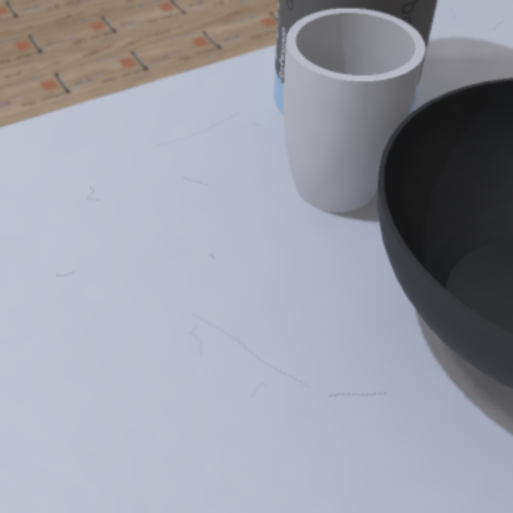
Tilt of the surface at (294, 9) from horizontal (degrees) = 90
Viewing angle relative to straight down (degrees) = 43
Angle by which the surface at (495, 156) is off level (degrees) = 60
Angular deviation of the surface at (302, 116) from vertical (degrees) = 2
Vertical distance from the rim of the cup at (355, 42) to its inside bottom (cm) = 5.9
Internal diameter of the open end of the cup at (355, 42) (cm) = 3.9
